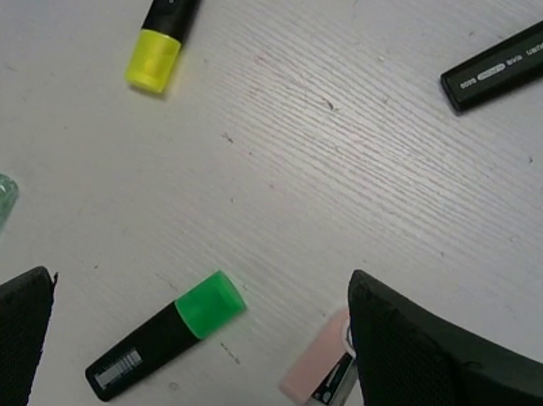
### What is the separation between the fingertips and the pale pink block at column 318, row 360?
~14.9 cm

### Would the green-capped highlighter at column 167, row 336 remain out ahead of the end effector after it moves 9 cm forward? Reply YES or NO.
NO

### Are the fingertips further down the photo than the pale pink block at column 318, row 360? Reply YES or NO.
NO

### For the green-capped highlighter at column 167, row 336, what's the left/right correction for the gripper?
left 2.5 cm

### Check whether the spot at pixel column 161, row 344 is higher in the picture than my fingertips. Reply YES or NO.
NO

